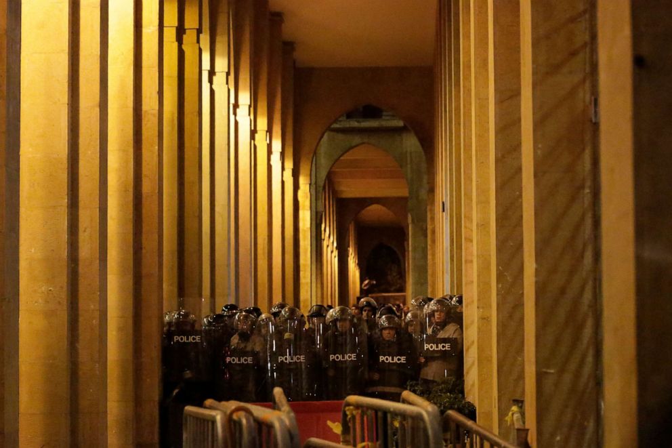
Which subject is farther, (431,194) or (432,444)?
(431,194)

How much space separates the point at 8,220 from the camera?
28.1 ft

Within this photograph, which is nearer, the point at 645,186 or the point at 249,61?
the point at 645,186

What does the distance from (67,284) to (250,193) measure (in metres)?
13.7

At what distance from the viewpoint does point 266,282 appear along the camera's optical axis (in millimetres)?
26391

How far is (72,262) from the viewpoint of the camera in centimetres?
1162

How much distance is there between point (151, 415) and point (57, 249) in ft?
13.0

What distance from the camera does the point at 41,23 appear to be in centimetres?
1124

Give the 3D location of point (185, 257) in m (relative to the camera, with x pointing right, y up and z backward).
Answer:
(-2.47, -0.56, -18.50)

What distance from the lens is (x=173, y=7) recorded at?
17.6 meters

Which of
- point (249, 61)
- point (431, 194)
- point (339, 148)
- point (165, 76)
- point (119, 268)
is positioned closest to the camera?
point (119, 268)

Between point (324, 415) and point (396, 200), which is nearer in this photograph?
point (324, 415)

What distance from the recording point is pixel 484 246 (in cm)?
1188

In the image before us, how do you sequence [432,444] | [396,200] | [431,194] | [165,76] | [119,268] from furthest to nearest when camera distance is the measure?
[396,200], [431,194], [165,76], [119,268], [432,444]

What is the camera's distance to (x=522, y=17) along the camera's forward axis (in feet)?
27.9

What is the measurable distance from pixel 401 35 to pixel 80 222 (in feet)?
64.8

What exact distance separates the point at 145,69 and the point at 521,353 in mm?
7082

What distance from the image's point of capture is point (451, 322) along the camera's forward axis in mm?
14398

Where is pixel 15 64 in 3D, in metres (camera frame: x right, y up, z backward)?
(-2.49, 1.24, -8.76)

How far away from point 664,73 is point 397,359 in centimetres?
799

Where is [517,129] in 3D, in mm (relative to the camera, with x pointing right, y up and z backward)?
(1661, 860, -10281)

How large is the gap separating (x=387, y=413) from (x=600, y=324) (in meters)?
1.79

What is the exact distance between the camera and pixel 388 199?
58.7 meters
